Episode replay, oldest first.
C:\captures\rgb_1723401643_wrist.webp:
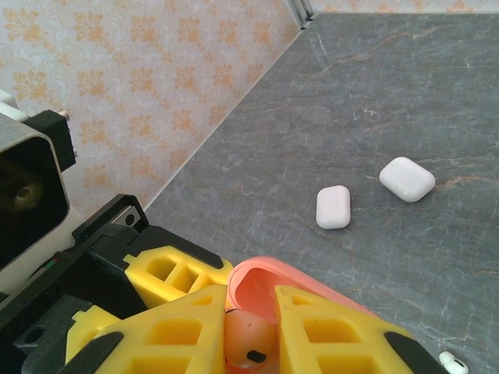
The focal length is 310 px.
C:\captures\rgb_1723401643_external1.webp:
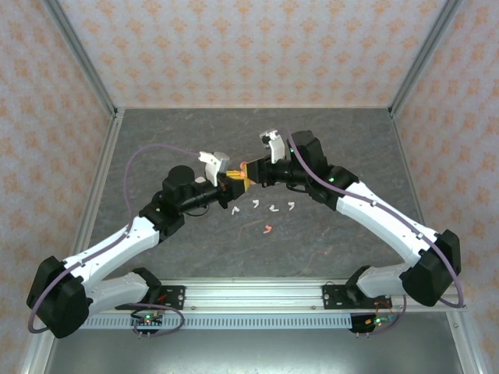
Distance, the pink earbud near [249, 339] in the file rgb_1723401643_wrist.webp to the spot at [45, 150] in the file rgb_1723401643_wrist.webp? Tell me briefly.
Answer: Around 3.4 in.
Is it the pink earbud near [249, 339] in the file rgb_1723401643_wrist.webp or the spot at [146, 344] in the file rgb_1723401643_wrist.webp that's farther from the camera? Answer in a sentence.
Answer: It would be the pink earbud near [249, 339] in the file rgb_1723401643_wrist.webp.
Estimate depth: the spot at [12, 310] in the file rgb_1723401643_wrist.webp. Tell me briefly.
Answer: Somewhere near 4.2 in.
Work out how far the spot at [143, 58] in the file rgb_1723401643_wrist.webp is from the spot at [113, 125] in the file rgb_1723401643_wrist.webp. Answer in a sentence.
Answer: That's roughly 5.8 in.
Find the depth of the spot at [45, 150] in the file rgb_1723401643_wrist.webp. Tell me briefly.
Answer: Approximately 3.8 in.
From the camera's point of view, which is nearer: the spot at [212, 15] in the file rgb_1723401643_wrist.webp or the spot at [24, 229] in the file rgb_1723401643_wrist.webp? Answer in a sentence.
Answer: The nearer one is the spot at [24, 229] in the file rgb_1723401643_wrist.webp.
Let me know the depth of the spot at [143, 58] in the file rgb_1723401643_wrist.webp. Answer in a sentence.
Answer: I'd estimate 23.7 in.
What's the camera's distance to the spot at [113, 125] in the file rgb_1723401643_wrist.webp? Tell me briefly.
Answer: Looks like 24.4 in.
